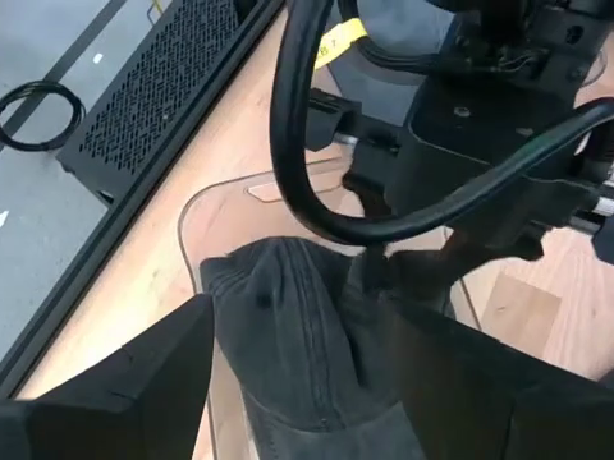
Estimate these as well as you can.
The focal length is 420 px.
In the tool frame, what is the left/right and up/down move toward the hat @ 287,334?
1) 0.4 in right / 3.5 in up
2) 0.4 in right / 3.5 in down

2

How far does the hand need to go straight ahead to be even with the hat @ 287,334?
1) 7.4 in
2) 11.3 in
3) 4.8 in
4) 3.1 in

3

